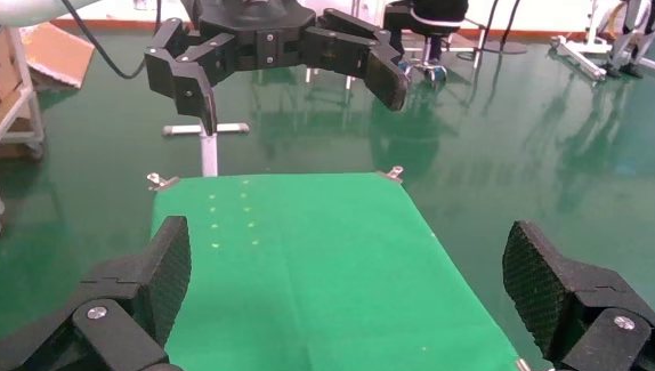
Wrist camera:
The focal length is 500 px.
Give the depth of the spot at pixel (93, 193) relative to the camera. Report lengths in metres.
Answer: ~2.12 meters
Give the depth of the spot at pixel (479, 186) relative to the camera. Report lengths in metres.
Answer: ~2.52 meters
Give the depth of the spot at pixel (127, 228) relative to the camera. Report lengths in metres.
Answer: ~1.93 meters
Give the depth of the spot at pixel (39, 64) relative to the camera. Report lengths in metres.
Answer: ~2.94 meters
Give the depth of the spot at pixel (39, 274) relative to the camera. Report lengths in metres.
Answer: ~1.69 meters
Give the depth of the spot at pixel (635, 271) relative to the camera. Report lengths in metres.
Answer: ~2.03 meters
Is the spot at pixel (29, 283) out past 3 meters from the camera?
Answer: no
